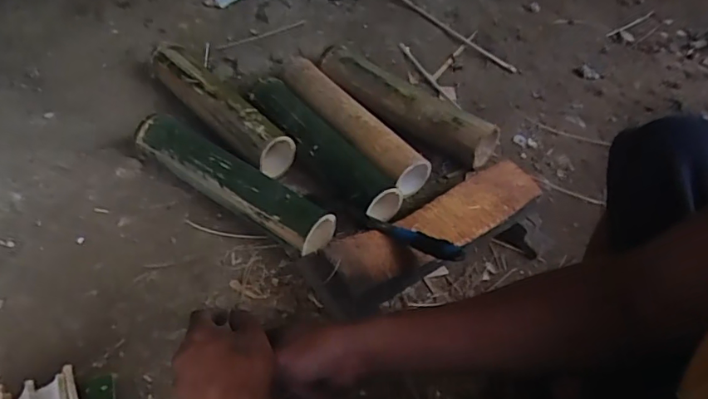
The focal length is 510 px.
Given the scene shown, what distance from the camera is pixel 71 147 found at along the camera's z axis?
111.8 centimetres

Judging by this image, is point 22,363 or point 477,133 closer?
point 22,363

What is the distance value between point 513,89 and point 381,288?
3.063ft

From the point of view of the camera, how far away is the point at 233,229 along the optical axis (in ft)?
3.264

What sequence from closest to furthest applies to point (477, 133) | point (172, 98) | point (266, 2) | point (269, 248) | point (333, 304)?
point (333, 304)
point (269, 248)
point (477, 133)
point (172, 98)
point (266, 2)

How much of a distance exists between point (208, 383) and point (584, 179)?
1076 mm

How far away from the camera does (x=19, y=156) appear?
42.33 inches

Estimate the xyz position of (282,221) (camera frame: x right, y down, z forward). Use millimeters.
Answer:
(-128, 40, 919)

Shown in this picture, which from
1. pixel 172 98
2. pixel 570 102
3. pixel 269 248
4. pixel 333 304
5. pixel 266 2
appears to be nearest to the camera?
pixel 333 304

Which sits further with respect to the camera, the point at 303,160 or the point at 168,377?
the point at 303,160

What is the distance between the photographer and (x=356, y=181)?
1.008 m

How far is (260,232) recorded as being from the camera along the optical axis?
0.976 m

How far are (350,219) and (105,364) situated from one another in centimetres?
47.8

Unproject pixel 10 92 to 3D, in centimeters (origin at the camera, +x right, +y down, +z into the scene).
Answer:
(-84.9, -26.4, 125.6)

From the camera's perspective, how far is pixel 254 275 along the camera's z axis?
3.056ft

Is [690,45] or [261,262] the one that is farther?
[690,45]

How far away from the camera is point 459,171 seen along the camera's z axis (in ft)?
3.821

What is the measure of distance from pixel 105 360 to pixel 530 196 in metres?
0.784

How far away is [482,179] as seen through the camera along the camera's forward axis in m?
0.980

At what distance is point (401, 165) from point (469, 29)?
37.78 inches

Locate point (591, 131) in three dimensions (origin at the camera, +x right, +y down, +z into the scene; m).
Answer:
(0.635, -0.181, 1.361)

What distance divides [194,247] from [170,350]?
0.224 m

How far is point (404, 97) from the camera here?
1188mm
